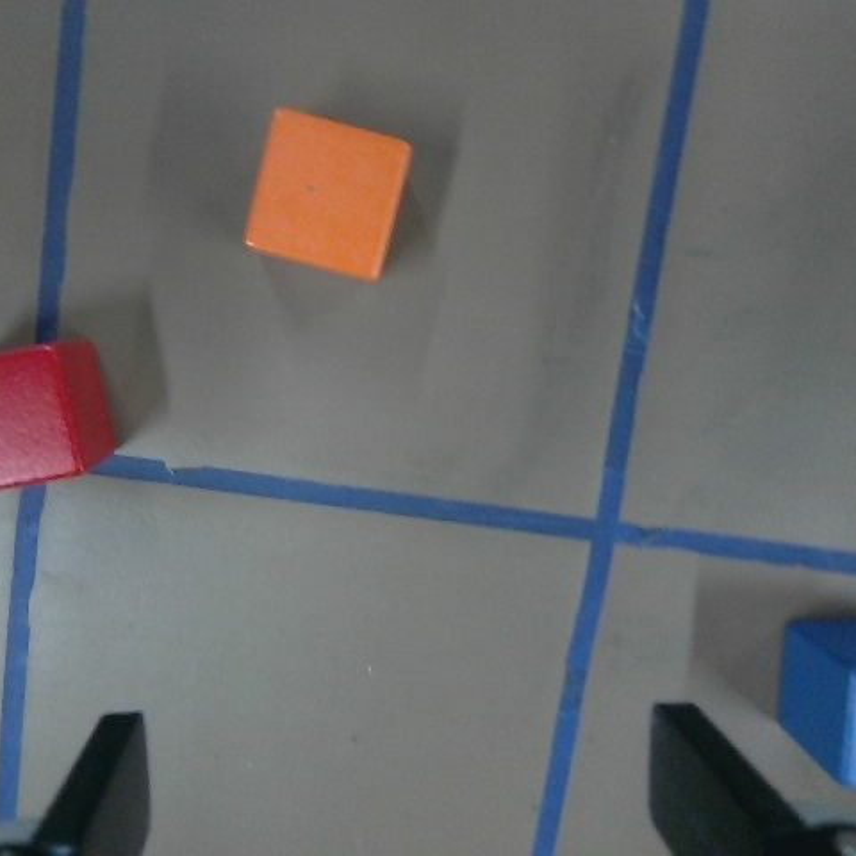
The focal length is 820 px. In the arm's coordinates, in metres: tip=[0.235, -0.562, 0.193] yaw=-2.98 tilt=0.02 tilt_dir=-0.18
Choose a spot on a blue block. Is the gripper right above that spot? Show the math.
Blue block: pixel (840, 664)
Going straight down, the gripper lands at: (369, 524)
Offset right in the picture ≈ 0.183 m
Offset up in the picture ≈ -0.051 m
Picture right, in the arm's axes = (cos(yaw), sin(yaw)) = (cos(-2.98), sin(-2.98)) = (-0.987, -0.161)
Picture up, in the arm's axes = (-sin(yaw), cos(yaw)) = (0.161, -0.987)
Move = offset right * picture right + offset up * picture up = 0.183 * (-0.987, -0.161) + (-0.051) * (0.161, -0.987) = (-0.189, 0.021) m
New position = tip + move = (0.235, -0.562) + (-0.189, 0.021) = (0.046, -0.541) m
Length of the move = sqrt((-0.189)^2 + 0.021^2) = 0.190 m
Lined up (within 0.02 m)? 0.190 >= 0.02, so no
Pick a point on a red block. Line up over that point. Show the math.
Red block: pixel (20, 414)
Going straight down, the gripper lands at: (369, 524)
Offset right in the picture ≈ -0.127 m
Offset up in the picture ≈ 0.053 m
Picture right, in the arm's axes = (cos(yaw), sin(yaw)) = (cos(-2.98), sin(-2.98)) = (-0.987, -0.161)
Picture up, in the arm's axes = (-sin(yaw), cos(yaw)) = (0.161, -0.987)
Move = offset right * picture right + offset up * picture up = -0.127 * (-0.987, -0.161) + 0.053 * (0.161, -0.987) = (0.134, -0.032) m
New position = tip + move = (0.235, -0.562) + (0.134, -0.032) = (0.369, -0.594) m
Length of the move = sqrt(0.134^2 + (-0.032)^2) = 0.138 m
Lined up to begin with (within 0.02 m)? 0.138 >= 0.02, so no
